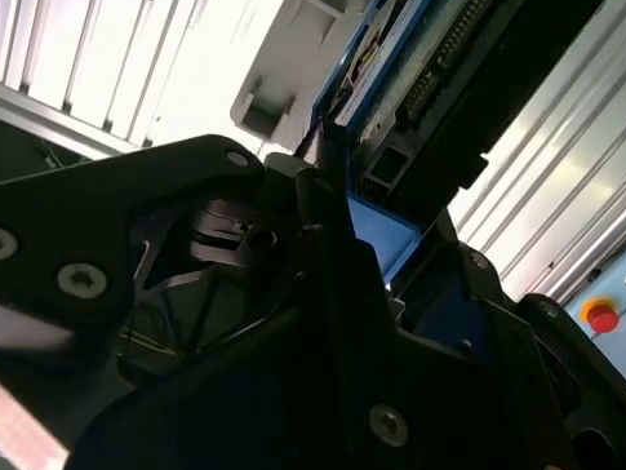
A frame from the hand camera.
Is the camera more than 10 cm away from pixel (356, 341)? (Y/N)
N.
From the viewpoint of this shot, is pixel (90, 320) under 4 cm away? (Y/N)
N.
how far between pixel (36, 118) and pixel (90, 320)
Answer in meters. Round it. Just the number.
0.50
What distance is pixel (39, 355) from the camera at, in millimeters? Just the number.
69
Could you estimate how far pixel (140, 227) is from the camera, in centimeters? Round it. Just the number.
9
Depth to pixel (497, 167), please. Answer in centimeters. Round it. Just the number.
49
